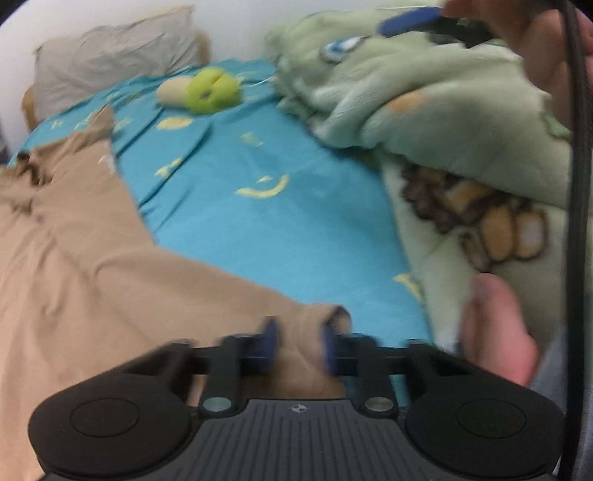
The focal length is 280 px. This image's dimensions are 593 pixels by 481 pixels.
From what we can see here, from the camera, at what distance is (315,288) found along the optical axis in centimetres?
19.2

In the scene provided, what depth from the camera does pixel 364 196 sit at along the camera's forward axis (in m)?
0.295

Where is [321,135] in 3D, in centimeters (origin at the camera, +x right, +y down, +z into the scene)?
(3.2, -17.2, 36.4)

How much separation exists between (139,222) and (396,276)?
8.97 inches

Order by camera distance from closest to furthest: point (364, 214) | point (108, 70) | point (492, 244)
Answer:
point (492, 244) → point (364, 214) → point (108, 70)

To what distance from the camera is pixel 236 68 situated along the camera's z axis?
0.800 metres

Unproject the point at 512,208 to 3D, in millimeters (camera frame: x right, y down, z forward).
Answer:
(190, -44, 190)

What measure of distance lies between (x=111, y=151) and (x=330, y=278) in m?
0.336

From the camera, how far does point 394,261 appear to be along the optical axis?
0.751ft

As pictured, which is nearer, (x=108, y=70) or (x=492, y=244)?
(x=492, y=244)

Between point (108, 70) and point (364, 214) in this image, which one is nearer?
point (364, 214)

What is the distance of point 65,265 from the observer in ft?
0.564

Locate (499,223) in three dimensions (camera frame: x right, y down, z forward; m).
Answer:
(0.177, -0.030, 0.197)

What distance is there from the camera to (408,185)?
0.896ft

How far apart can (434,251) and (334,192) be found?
12.4 cm

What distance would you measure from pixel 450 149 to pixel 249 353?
0.250m

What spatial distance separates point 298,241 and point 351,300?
6.4 cm

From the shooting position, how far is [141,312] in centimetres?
14.9

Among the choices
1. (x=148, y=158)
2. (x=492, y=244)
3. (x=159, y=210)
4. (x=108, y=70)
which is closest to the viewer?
(x=492, y=244)

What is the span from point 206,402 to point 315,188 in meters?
0.260

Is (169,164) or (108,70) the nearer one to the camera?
(169,164)

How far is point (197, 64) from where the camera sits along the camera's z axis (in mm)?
851

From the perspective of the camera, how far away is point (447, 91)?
20.2 centimetres
